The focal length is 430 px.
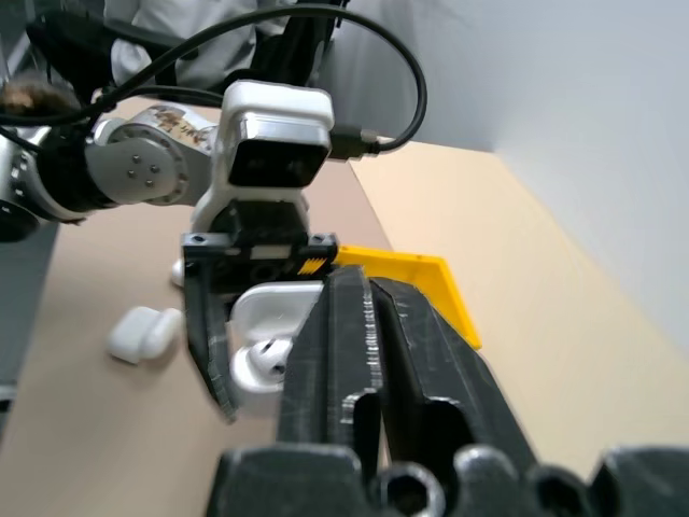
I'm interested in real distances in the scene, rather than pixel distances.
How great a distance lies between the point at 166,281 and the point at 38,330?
10.7cm

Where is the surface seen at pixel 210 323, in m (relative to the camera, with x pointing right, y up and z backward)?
(-0.055, -0.028, -0.182)

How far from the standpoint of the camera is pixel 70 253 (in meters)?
0.38

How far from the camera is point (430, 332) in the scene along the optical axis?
0.229ft

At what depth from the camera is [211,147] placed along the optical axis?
283mm

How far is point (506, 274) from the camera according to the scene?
24.92 inches

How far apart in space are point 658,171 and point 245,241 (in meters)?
0.70

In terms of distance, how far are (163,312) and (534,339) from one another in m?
0.46

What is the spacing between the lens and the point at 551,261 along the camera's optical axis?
0.72 meters

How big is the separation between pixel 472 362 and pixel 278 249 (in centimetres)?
15.5

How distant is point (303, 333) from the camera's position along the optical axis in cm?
7.0

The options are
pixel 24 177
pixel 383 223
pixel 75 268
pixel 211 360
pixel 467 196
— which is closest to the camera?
pixel 211 360

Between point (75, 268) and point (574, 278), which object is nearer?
point (75, 268)

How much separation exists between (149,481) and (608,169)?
30.38 inches

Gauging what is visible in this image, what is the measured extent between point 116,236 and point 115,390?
0.16 meters

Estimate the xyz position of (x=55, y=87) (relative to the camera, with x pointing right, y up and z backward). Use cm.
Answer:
(-18.7, 11.3, -27.8)

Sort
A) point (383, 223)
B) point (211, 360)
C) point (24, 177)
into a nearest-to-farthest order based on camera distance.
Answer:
point (211, 360) → point (24, 177) → point (383, 223)

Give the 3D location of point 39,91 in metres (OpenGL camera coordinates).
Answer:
(-0.192, 0.108, -0.270)

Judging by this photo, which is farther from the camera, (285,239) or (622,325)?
(622,325)

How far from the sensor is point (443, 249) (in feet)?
2.01

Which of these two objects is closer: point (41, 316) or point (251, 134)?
point (251, 134)

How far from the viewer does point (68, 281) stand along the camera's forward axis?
36.0 cm

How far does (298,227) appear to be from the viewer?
213mm
